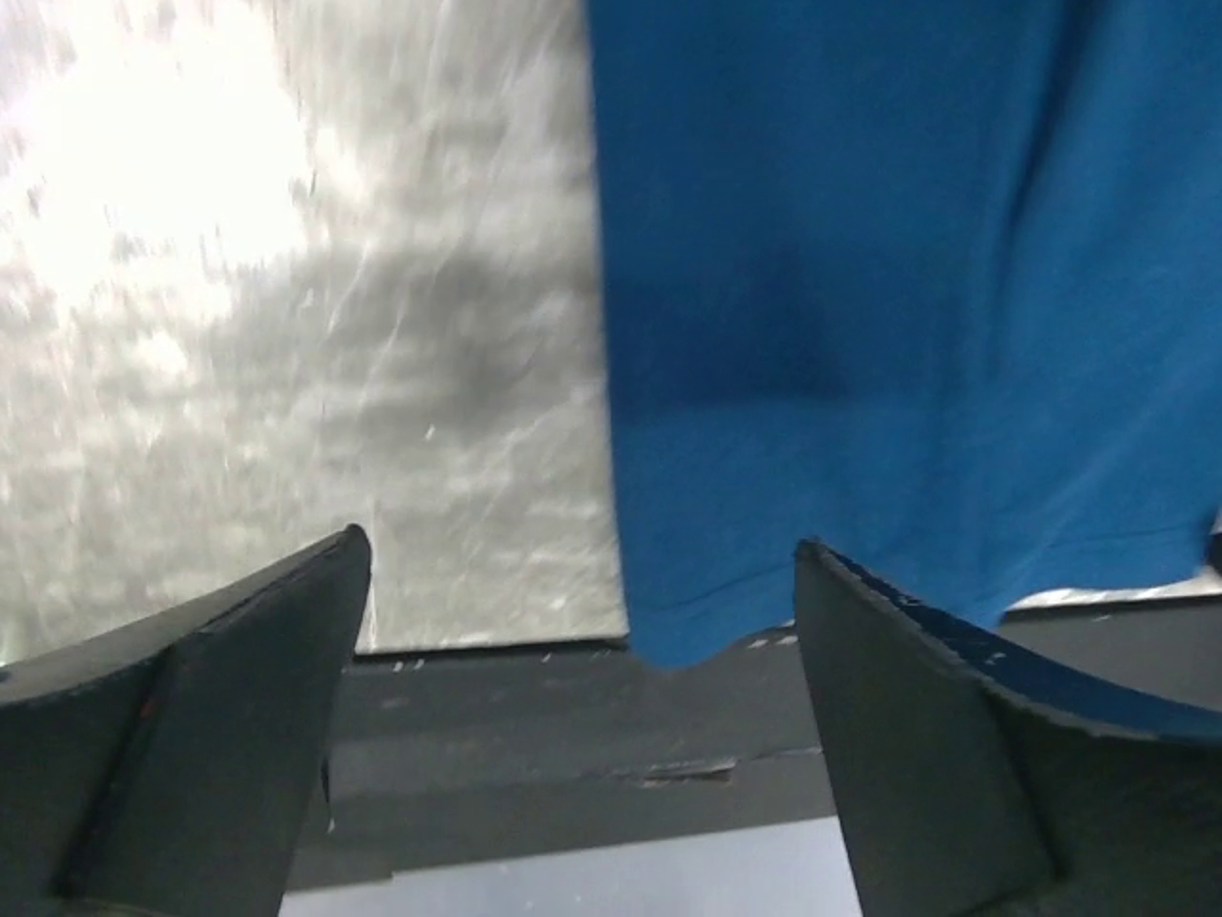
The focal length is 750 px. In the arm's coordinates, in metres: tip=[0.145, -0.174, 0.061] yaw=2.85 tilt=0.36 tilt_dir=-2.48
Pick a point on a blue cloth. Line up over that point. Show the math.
Blue cloth: pixel (913, 234)
Going straight down, the gripper lands at: (542, 415)
Offset right in the image ≈ 0.088 m
Offset up in the image ≈ 0.046 m
Image right, in the arm's axes = (cos(yaw), sin(yaw)) = (cos(2.85), sin(2.85)) = (-0.958, 0.287)
Image up, in the arm's axes = (-sin(yaw), cos(yaw)) = (-0.287, -0.958)
Move = offset right × image right + offset up × image up = 0.088 × (-0.958, 0.287) + 0.046 × (-0.287, -0.958) = (-0.098, -0.019) m
New position = tip + move = (0.145, -0.174) + (-0.098, -0.019) = (0.047, -0.193) m
Distance to move = √((-0.098)² + (-0.019)²) = 0.100 m
Lined up to begin with (within 0.02 m)? 0.100 ≥ 0.02, so no
